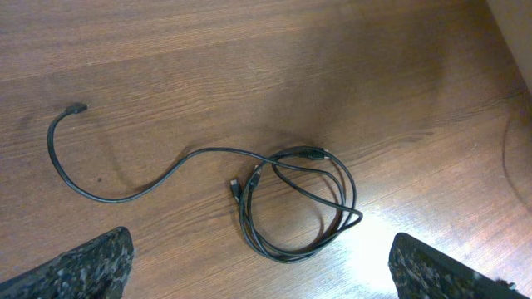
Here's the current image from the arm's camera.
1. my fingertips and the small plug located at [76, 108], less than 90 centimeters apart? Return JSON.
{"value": true}
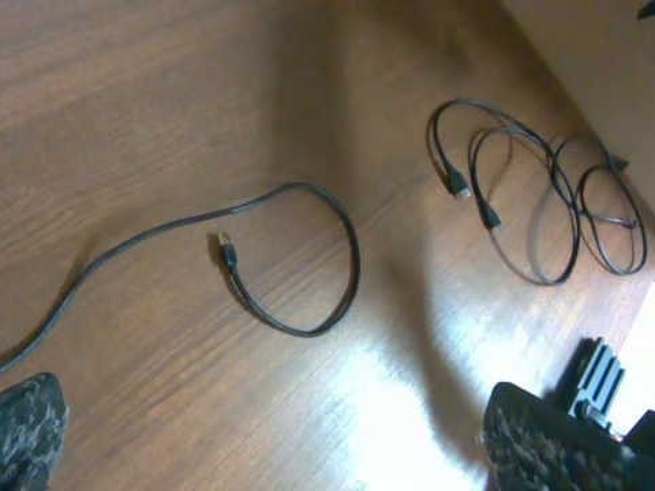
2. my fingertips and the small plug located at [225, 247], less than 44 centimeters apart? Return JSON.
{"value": true}
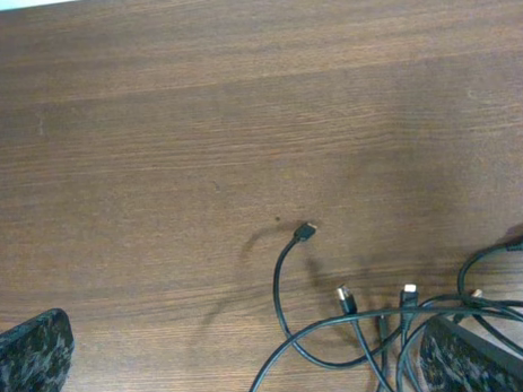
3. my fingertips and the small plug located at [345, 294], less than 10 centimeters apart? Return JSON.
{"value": false}
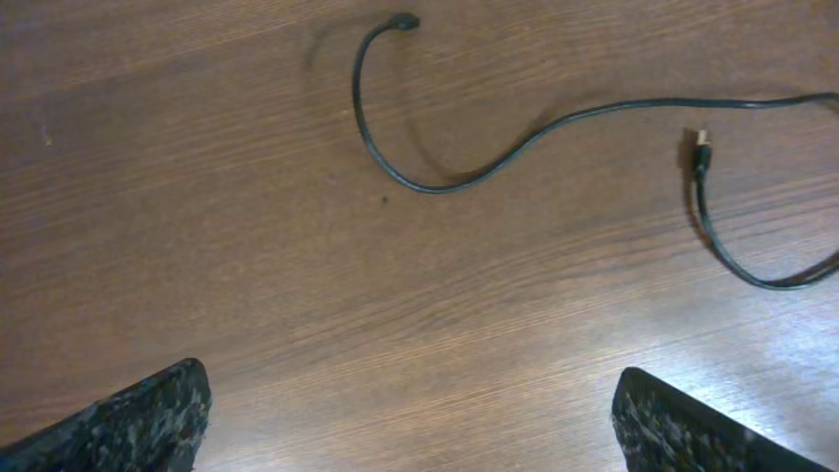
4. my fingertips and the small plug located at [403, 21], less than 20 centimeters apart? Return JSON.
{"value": false}
